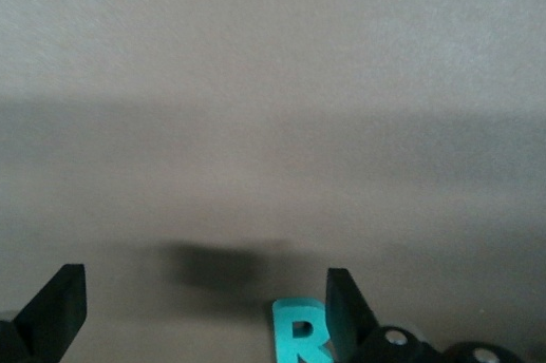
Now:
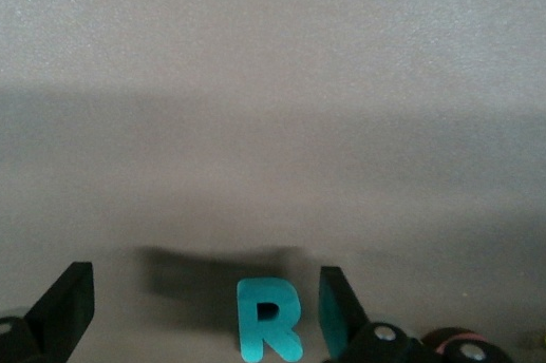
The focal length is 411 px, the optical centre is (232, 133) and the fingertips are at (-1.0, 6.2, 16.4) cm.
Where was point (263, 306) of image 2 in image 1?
[298, 324]
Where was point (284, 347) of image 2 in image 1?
[317, 361]
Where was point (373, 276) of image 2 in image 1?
[387, 279]
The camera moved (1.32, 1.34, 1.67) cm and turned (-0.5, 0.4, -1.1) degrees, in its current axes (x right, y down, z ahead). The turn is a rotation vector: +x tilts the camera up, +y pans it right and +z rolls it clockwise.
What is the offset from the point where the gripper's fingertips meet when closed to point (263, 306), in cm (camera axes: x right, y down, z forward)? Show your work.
Match in image 1: (298, 324)
Lens distortion: small
With the camera's turn undone = (298, 324) rotated by (0.5, -0.4, 1.1) degrees = (291, 321)
Shift in x = 291 − 263 = 28 px
Pixels from centre = 291 − 232 = 59 px
Depth = (focal length × move right − pixels from centre × move ahead) ÷ shift = (411 × 1.32 − 59 × 1.67) ÷ 28 = (542.52 − 98.53) ÷ 28 = 443.99 ÷ 28 = 15.9 cm
Right of the camera = (x − centre x) × depth ÷ focal length = (263 − 232) × 15.9 ÷ 411 = 1.2 cm
Down from the camera = (y − centre y) × depth ÷ focal length = (306 − 133) × 15.9 ÷ 411 = 6.7 cm
Offset = (right, down, depth) − fingertips = (1.2, 6.7, 15.9) − (-1.0, 6.2, 16.4) = (2.2, 0.5, -0.5) cm
Between the fingers? maybe
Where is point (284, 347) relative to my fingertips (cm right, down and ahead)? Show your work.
Match in image 1: (317, 361)
Lens distortion: small
With the camera's turn undone = (317, 361) rotated by (0.5, -0.4, 1.1) degrees = (309, 358)
Shift in x = 309 − 284 = 25 px
Pixels from centre = 309 − 232 = 77 px
Depth = (focal length × move right − pixels from centre × move ahead) ÷ shift = (411 × 1.32 − 77 × 1.67) ÷ 25 = (542.52 − 128.59) ÷ 25 = 413.93 ÷ 25 = 16.6 cm
Right of the camera ≈ 2.1 cm
Down from the camera ≈ 8.8 cm
Offset = (right, down, depth) − fingertips = (2.1, 8.8, 16.6) − (-1.0, 6.2, 16.4) = (3.1, 2.6, 0.2) cm
Between the fingers? no
